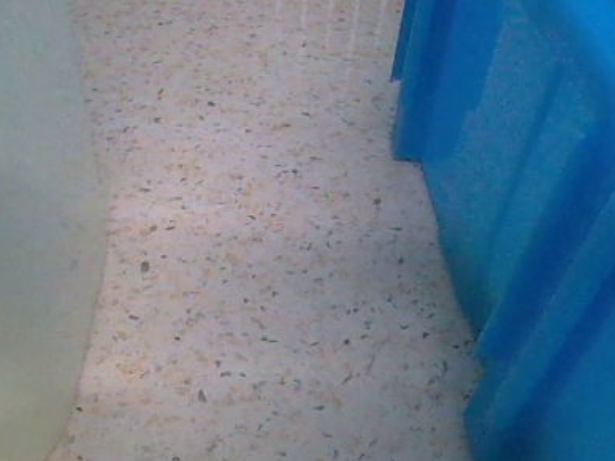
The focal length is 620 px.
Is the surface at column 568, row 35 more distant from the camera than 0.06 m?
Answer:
Yes.
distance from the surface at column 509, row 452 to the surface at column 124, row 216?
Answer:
Roughly 0.158 m.
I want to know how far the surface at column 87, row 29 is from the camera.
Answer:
Roughly 0.337 m.
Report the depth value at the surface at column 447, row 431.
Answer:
Roughly 0.179 m.
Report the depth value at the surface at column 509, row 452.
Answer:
Roughly 0.161 m.
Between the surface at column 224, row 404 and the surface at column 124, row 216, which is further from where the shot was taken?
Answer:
The surface at column 124, row 216.
